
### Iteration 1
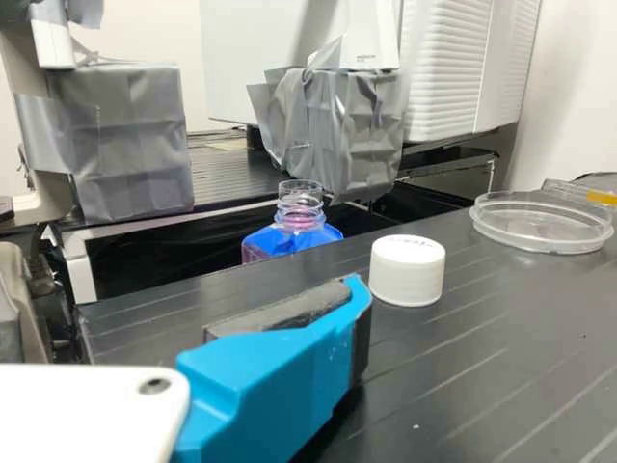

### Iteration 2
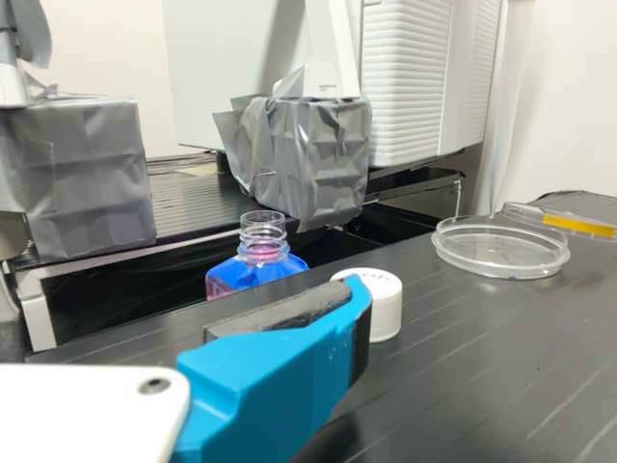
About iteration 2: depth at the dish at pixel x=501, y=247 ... 338 mm.
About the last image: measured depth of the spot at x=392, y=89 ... 434 mm.
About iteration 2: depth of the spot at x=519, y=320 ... 237 mm.
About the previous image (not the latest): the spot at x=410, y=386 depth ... 163 mm.
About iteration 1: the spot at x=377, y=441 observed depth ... 139 mm.
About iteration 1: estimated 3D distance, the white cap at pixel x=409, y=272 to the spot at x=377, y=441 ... 91 mm.
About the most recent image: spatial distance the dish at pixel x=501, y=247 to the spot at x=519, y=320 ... 113 mm.
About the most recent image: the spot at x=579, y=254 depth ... 334 mm.
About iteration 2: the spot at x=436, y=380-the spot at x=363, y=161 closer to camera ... The spot at x=436, y=380.
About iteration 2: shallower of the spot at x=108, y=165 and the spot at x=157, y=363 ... The spot at x=157, y=363.
